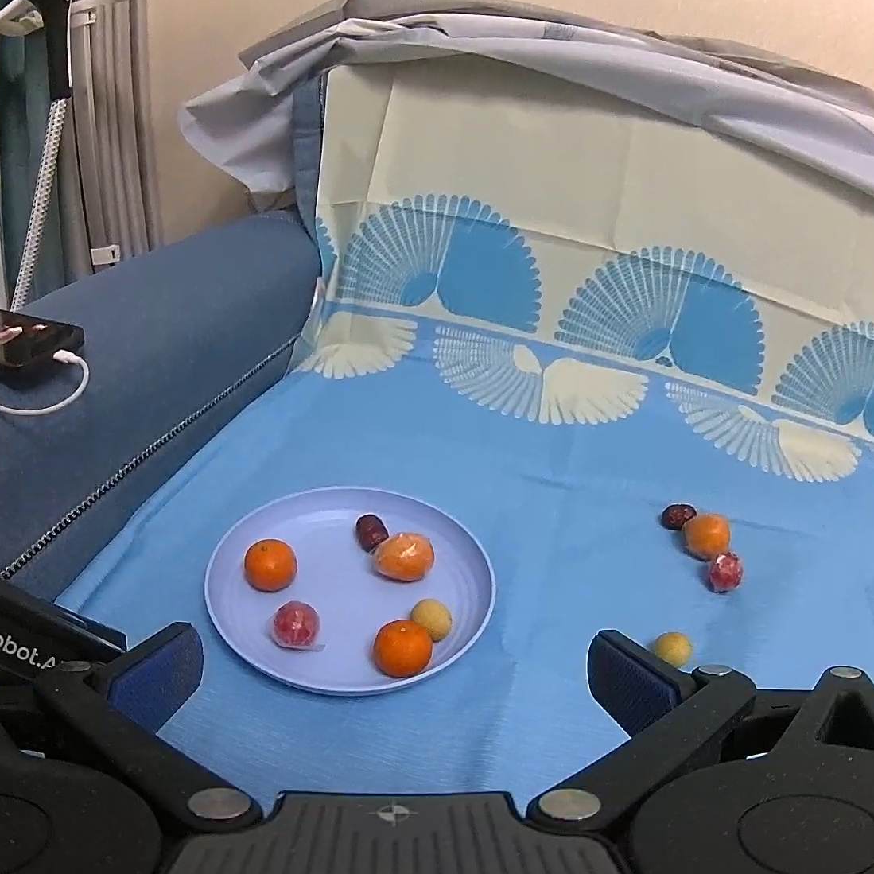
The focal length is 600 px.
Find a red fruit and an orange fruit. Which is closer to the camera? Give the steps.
Red fruit: pixel (725, 570), depth ≈ 41.1 cm
Orange fruit: pixel (402, 646), depth ≈ 35.1 cm
Depths: 35.1 < 41.1
Closer to the camera: orange fruit
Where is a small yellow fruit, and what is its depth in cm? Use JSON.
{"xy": [429, 613], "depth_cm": 37.7}
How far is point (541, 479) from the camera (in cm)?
54.3
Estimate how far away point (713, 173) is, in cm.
57.0
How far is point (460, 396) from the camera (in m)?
0.667
